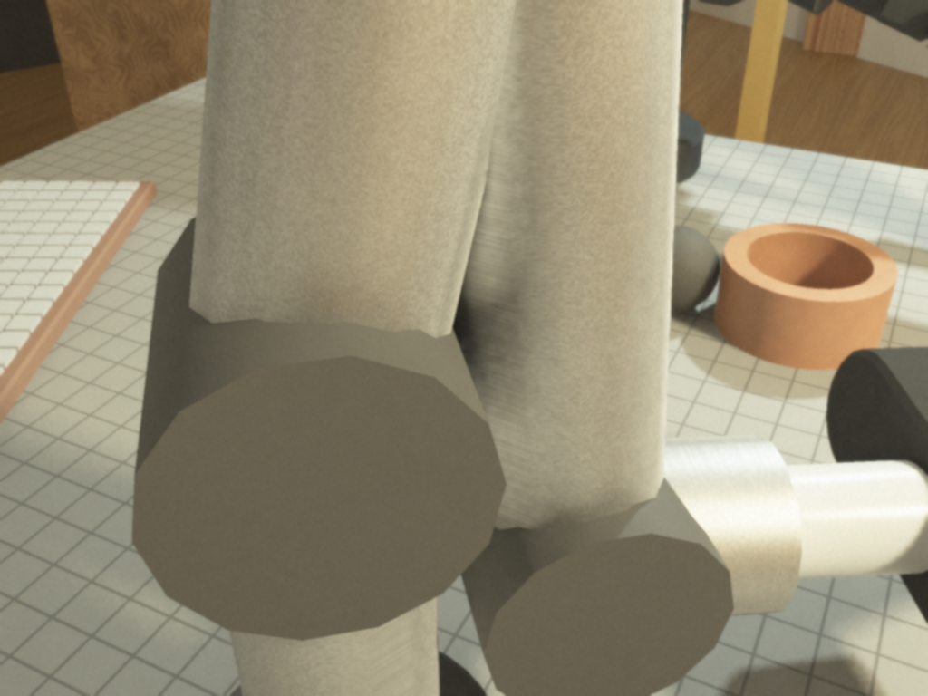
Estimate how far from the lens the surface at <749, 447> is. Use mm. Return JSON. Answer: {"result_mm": 329}
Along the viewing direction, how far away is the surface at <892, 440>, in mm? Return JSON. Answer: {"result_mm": 363}
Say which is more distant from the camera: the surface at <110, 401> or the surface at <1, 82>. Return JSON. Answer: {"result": "surface at <1, 82>"}
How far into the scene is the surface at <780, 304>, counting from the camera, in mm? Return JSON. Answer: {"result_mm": 564}
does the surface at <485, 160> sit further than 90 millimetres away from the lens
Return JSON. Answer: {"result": true}
